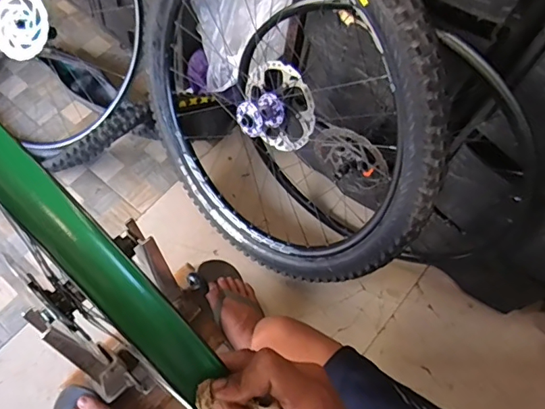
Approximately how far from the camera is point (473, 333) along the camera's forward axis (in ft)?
3.65

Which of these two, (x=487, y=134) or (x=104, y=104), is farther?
(x=104, y=104)

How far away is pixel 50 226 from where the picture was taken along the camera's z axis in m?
0.27

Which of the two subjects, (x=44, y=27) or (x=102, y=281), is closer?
(x=102, y=281)

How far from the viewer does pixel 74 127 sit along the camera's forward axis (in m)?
1.27

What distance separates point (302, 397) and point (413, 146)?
46.9 cm

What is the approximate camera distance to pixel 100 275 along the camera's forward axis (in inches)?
11.00

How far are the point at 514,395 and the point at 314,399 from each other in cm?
93.5

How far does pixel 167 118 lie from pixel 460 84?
63.8cm

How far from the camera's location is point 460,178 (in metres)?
0.88

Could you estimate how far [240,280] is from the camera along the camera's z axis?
1.04 meters

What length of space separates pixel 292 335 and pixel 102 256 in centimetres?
33.2

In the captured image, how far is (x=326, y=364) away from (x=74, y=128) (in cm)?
102.4

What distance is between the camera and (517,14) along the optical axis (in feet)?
2.17

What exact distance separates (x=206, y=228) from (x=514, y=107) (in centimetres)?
68.9

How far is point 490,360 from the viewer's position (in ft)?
3.58

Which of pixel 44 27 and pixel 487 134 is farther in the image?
pixel 44 27

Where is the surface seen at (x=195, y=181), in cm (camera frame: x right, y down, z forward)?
(-18.7, -5.5, 112.9)

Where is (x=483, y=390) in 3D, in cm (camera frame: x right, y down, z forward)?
(44.1, 39.4, 106.3)

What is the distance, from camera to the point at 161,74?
1.06m

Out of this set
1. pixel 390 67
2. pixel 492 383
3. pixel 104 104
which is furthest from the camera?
pixel 104 104

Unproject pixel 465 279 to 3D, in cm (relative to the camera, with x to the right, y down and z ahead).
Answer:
(42.6, 16.8, 112.2)

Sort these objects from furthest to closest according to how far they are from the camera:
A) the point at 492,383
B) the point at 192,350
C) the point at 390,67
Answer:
the point at 492,383, the point at 390,67, the point at 192,350
